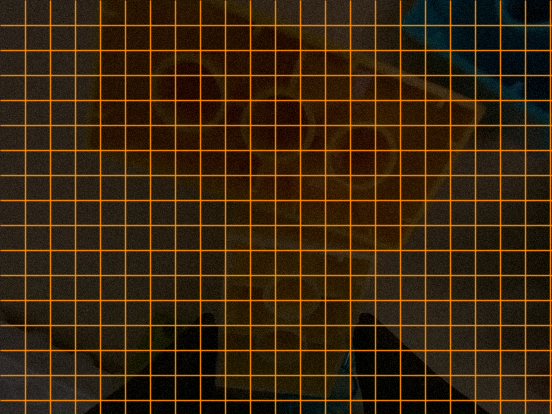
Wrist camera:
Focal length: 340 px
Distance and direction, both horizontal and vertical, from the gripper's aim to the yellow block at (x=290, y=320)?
0.0 inches to the right; 0.5 inches up.

